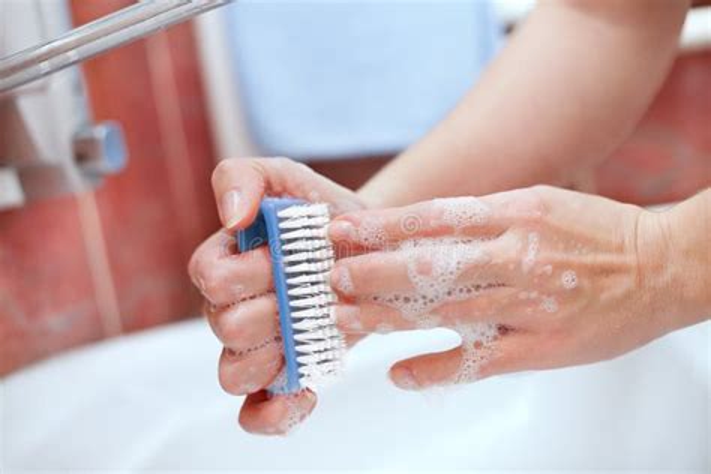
Measured in 3D, the distance from pixel (14, 63) to the blue brush handle at (275, 246) is 0.133 m.
Seen from the camera, pixel (332, 333) lies at a depth of 0.529 m.
From the viewpoint of this photo, the blue brush handle at (275, 246) is 0.517 m away.
From the viewpoint of this photo, pixel (540, 338) is 0.526 m away.
From the lens, pixel (14, 63) is about 0.499 m away.
The distance between the lens and pixel (461, 332) is 0.533 m.
The direct distance between pixel (332, 333) and pixel (540, 338) works out to 0.091 m.
